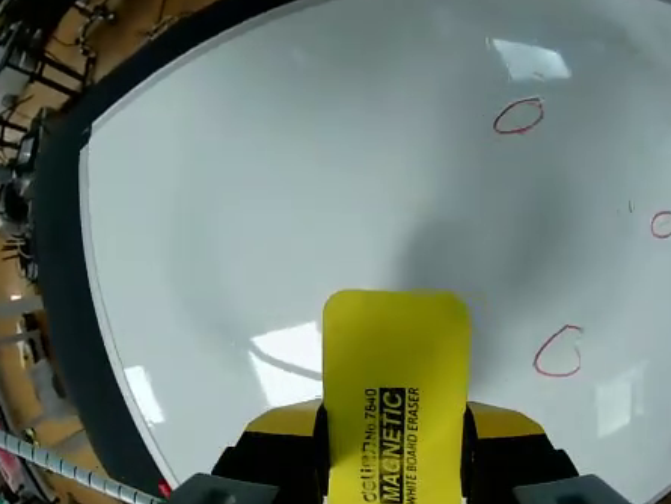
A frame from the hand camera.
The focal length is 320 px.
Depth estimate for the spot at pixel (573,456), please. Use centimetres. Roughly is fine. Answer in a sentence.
In camera coordinates, the spot at pixel (573,456) has a depth of 16 centimetres.
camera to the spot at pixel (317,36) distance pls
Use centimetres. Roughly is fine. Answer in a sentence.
The camera is separated from the spot at pixel (317,36) by 20 centimetres.
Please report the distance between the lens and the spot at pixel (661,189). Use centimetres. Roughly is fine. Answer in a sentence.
Measured from the camera, the spot at pixel (661,189) is 15 centimetres away.
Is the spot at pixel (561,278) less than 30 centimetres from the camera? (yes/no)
yes
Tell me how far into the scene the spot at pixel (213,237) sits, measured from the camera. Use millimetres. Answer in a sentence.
The camera sees the spot at pixel (213,237) at a depth of 210 millimetres.
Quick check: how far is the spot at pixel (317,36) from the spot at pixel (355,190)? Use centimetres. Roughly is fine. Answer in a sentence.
The straight-line distance between the spot at pixel (317,36) and the spot at pixel (355,190) is 13 centimetres.
